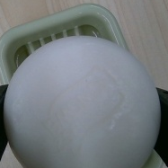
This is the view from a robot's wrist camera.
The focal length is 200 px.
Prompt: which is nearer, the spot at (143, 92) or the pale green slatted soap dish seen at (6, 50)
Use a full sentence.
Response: Between the pale green slatted soap dish seen at (6, 50) and the spot at (143, 92), the nearer to the camera turns out to be the spot at (143, 92).

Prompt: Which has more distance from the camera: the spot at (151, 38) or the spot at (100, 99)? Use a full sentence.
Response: Of the spot at (100, 99) and the spot at (151, 38), the camera is farther from the spot at (151, 38).

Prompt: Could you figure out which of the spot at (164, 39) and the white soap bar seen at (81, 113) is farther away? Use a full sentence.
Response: Between the spot at (164, 39) and the white soap bar seen at (81, 113), the object deeper in the scene is the spot at (164, 39).

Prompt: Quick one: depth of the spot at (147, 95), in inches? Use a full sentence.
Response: The z-distance from the camera to the spot at (147, 95) is 3.0 inches.

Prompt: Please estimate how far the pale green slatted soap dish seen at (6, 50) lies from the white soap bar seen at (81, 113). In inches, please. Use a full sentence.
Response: The direct distance between the pale green slatted soap dish seen at (6, 50) and the white soap bar seen at (81, 113) works out to 3.1 inches.

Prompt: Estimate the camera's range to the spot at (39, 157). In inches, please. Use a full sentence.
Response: The image puts the spot at (39, 157) at a depth of 2.7 inches.

